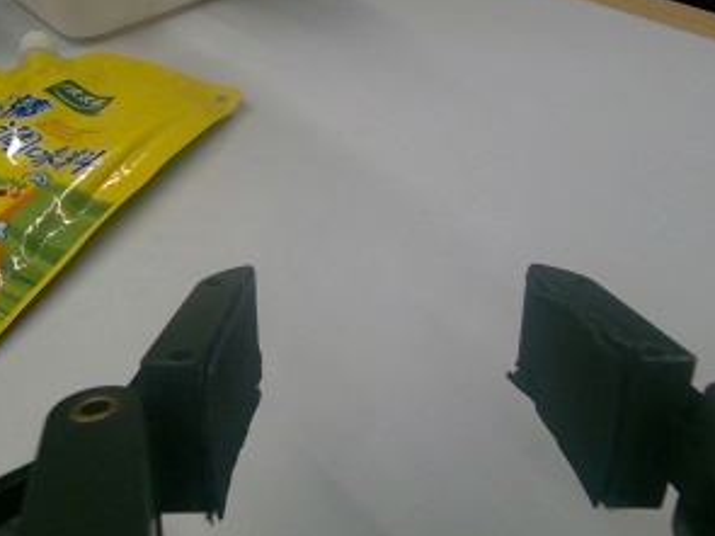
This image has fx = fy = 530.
Operator: Next: the surface at [260, 457] or the surface at [643, 71], which is closer to the camera?
Robot: The surface at [260, 457].
Operator: How far away from the viewer does the surface at [432, 49] sit? Round it.
Robot: 33 cm.
Operator: What is the depth value of the surface at [452, 301]? Round it.
Robot: 20 cm.
Operator: Find the distance between the surface at [325, 333] and the camera. Round it.
Robot: 19 cm.
Operator: From this vantage point, how far off is the surface at [636, 517]? Round it.
Robot: 15 cm.
Operator: Estimate how far the surface at [260, 457] lies from the surface at [432, 49] in the physical scene. Round it.
Robot: 27 cm.
Operator: How far back from the lens is the surface at [694, 231]? Round it.
Robot: 22 cm.
